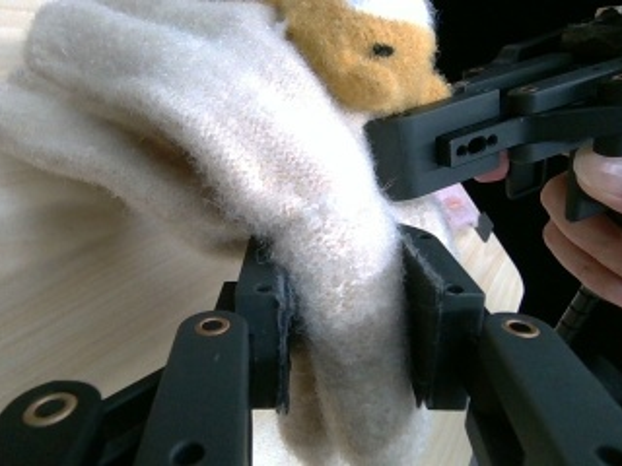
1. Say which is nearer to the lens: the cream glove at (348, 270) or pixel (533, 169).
the cream glove at (348, 270)
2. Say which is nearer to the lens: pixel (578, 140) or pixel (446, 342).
pixel (446, 342)
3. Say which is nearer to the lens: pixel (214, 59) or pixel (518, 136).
pixel (214, 59)
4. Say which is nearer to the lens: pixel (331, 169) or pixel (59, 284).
pixel (331, 169)
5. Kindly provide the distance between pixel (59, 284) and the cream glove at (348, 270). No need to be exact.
13 cm
